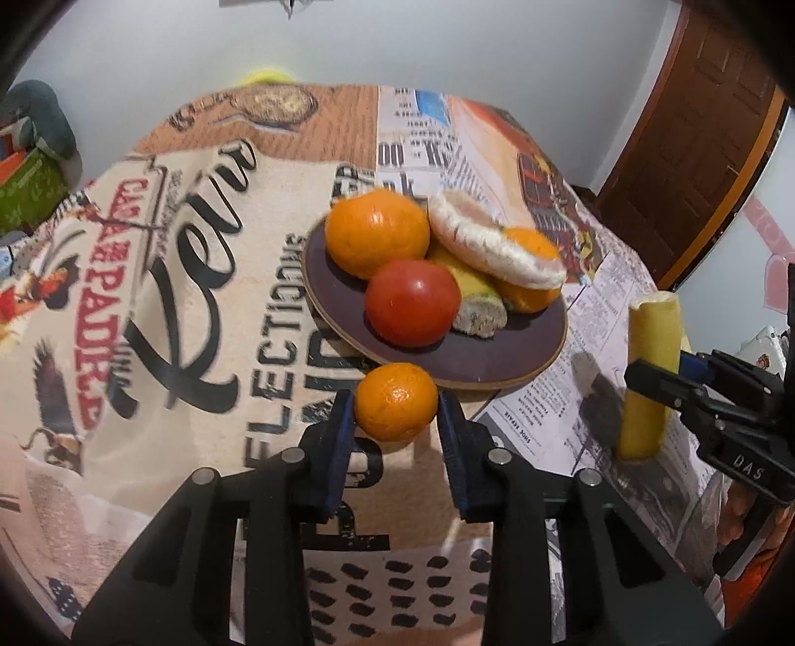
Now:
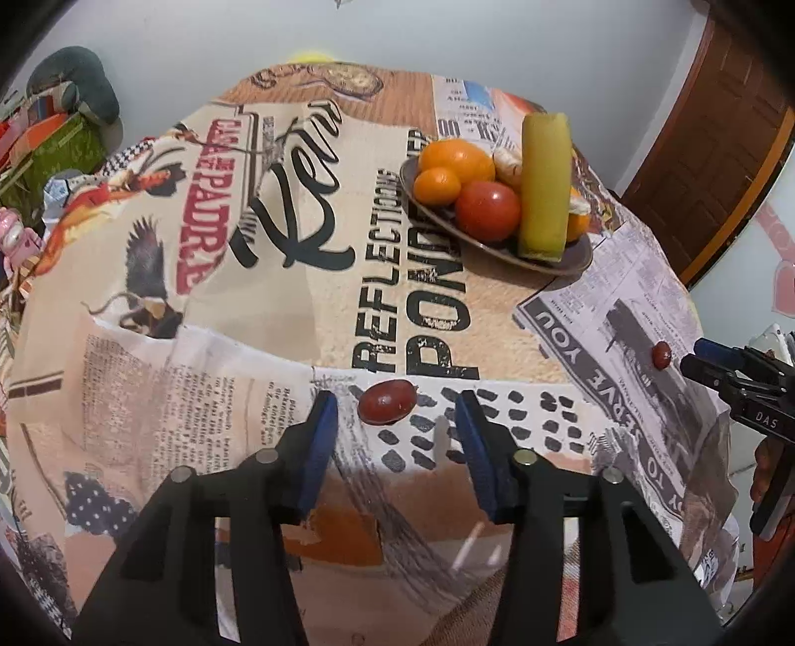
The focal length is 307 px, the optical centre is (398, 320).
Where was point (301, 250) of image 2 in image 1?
[182, 384]
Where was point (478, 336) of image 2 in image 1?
[392, 493]
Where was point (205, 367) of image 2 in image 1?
[111, 535]
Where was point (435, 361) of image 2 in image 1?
[335, 530]
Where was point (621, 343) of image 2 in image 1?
[594, 447]
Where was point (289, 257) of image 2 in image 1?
[171, 394]
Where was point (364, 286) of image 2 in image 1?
[248, 436]
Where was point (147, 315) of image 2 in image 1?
[65, 451]
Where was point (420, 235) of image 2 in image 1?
[326, 342]
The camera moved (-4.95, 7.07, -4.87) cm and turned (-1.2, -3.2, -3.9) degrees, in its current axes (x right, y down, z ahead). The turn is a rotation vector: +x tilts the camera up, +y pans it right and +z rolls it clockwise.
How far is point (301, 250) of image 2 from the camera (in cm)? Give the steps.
Same point in image 1: (182, 384)
Lens distortion: too large to triangulate
Depth ≈ 19.3 cm
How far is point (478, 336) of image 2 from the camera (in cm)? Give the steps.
Same point in image 1: (392, 493)
Lens distortion: too large to triangulate
Depth ≈ 18.1 cm
